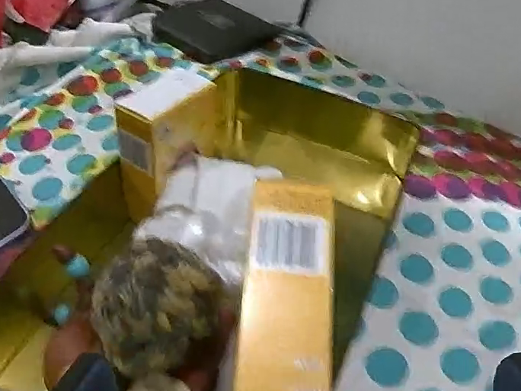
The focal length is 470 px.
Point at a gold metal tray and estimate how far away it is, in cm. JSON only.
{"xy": [304, 131], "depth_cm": 36.2}
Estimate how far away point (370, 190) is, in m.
0.34
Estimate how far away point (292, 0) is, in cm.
48.7
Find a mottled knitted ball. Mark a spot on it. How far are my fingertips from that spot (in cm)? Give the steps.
Where the fingertips would meet: at (309, 354), depth ≈ 12.9 cm
Mottled knitted ball: at (155, 299), depth ≈ 16.2 cm
Forward = object depth − fingertip depth = 16.2 − 12.9 = 3.3 cm
Right of the fingertips ≈ -5.5 cm
Down from the fingertips ≈ -0.9 cm
Distance = √(forward² + right² + down²) = √(3.3² + (-5.5)² + (-0.9)²) = 6.5 cm
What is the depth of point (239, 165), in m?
0.26
